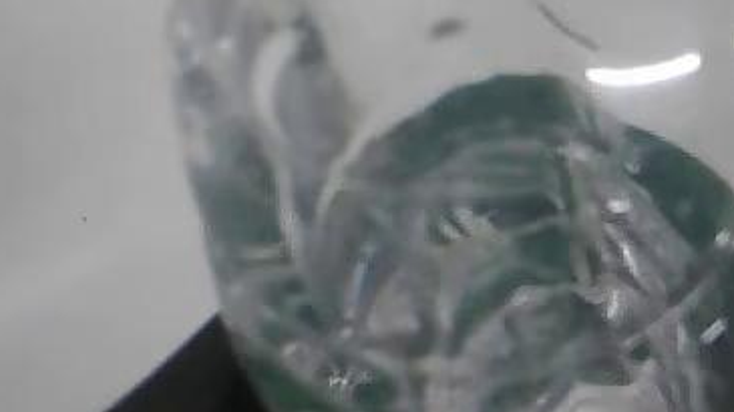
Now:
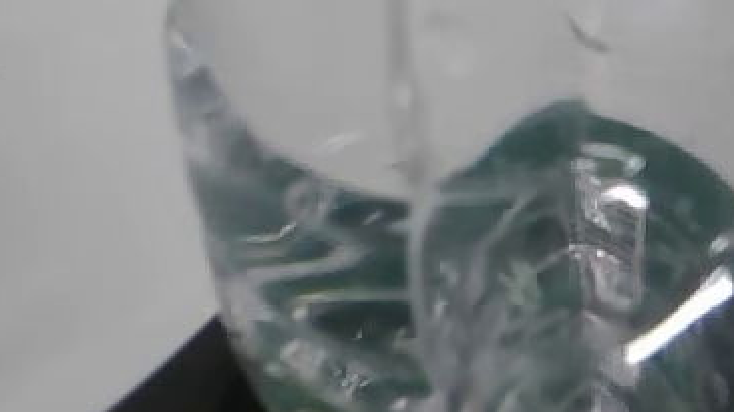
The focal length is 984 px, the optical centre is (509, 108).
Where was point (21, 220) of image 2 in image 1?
[173, 326]
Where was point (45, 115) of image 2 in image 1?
[161, 227]
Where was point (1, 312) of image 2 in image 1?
out of view
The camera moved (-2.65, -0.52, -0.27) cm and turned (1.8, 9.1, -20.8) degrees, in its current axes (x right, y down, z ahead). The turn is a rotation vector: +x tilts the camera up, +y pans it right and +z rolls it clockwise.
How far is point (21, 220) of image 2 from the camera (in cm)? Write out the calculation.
Same point in image 1: (173, 326)
Lens distortion: small
Without the rotation = (173, 326) rotated by (-1.8, -9.1, 20.8) degrees = (-81, 201)
Parallax in x = -81 - 21 = -102 px
Pixels from centre = -81 - 509 = -590 px
Depth = (focal length × move right - pixels from centre × move ahead) / parallax = (984 × (-2.65) - (-590) × (-0.27)) / (-102) = (-2607.6 - 159.3) / (-102) = -2766.9 / (-102) = 27.1 cm
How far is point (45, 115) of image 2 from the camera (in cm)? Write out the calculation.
Same point in image 1: (161, 227)
Lens distortion: small
Without the rotation = (161, 227) rotated by (-1.8, -9.1, 20.8) degrees = (-52, 97)
Parallax in x = -52 - 45 = -97 px
Pixels from centre = -52 - 509 = -561 px
Depth = (focal length × move right - pixels from centre × move ahead) / parallax = (984 × (-2.65) - (-561) × (-0.27)) / (-97) = (-2607.6 - 151.47) / (-97) = -2759.07 / (-97) = 28.4 cm
